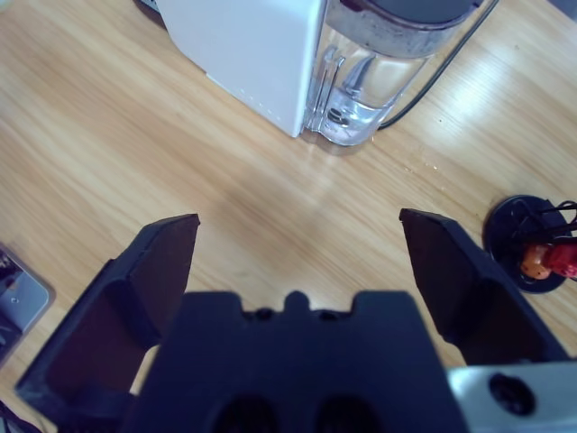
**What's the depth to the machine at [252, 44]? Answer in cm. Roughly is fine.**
21 centimetres

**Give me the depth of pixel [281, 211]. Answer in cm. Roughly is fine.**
28 centimetres

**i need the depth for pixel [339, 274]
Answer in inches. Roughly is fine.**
11 inches

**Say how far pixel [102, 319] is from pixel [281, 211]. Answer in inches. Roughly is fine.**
9 inches

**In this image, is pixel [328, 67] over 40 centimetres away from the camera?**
No

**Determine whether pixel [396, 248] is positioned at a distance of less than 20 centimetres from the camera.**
No

